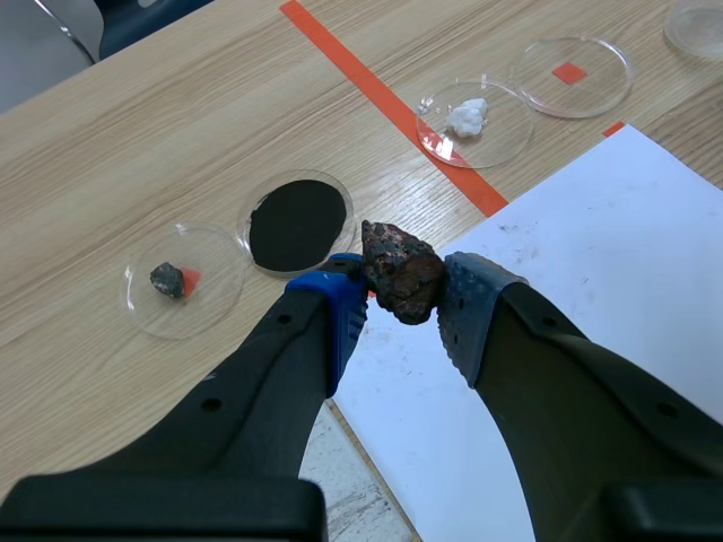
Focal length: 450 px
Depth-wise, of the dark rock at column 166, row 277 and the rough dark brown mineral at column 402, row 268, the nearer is the rough dark brown mineral.
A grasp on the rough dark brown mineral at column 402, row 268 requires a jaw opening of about 2.9 cm.
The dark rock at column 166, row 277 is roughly 2.5 cm across.
